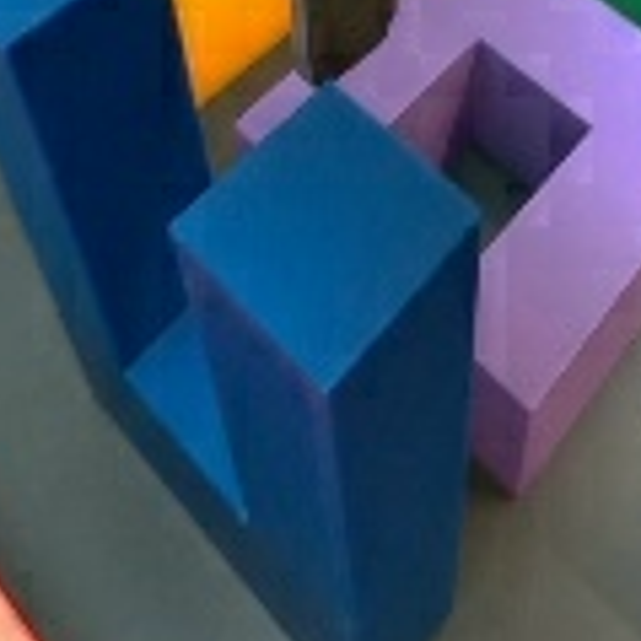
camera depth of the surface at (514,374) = 7.3 inches
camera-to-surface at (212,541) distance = 8.0 inches
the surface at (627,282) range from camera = 7.6 inches
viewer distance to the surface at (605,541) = 7.7 inches
